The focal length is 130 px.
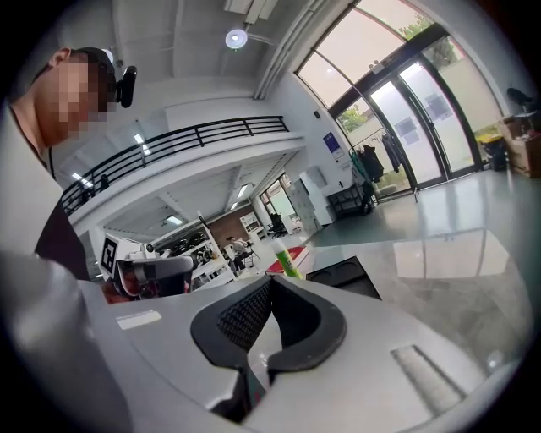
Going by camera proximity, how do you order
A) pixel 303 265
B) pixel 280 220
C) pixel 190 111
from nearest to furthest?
1. pixel 303 265
2. pixel 190 111
3. pixel 280 220

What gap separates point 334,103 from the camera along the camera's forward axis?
2425 mm

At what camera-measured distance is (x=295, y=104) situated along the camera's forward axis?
303.1 cm

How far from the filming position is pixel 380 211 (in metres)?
2.276

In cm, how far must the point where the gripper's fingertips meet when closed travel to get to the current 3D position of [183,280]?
17.4

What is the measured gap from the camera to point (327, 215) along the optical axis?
10.949ft

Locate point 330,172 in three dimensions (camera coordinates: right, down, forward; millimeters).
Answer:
(1566, -1080, 3215)

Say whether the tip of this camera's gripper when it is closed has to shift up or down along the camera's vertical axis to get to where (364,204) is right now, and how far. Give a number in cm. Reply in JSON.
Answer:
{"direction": "up", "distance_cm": 22.8}

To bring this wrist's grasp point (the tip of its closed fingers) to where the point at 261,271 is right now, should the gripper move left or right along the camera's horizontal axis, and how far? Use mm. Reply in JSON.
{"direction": "left", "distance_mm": 309}

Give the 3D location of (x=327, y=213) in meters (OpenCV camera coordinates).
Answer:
(1.478, 0.047, 3.319)

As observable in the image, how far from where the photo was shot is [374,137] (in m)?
2.095

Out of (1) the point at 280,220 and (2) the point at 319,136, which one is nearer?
(2) the point at 319,136

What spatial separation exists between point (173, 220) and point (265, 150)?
341.4 cm

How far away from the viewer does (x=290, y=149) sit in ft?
10.807

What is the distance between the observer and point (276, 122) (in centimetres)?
349.9

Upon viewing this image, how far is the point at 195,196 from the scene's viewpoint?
3.580m

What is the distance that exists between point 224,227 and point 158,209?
266.8 cm

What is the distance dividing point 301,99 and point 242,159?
8.097ft

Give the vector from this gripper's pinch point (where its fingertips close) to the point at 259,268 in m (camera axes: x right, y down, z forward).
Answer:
(-0.409, 1.614, 3.446)

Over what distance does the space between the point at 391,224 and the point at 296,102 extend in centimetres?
381.8

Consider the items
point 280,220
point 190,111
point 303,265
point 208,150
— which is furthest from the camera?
point 280,220

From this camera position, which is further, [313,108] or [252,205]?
[252,205]

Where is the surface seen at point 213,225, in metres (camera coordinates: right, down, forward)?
(-2.487, 0.564, 5.006)

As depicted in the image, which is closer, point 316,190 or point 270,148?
point 270,148

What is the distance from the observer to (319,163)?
3368mm

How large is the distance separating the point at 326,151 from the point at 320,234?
2175 millimetres

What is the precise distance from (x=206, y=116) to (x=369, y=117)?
3.993 metres
